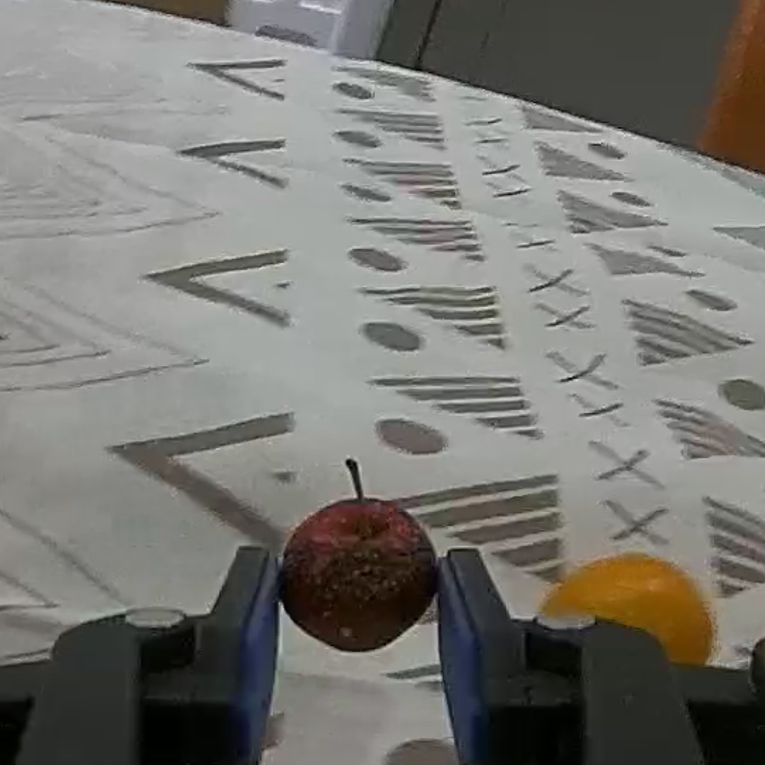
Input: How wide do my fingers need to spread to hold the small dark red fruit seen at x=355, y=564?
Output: It measures about 2.0 cm.
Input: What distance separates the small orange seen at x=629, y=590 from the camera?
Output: Estimated at 21.0 cm.
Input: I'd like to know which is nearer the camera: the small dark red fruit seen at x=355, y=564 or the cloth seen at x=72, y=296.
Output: The small dark red fruit sits closer.
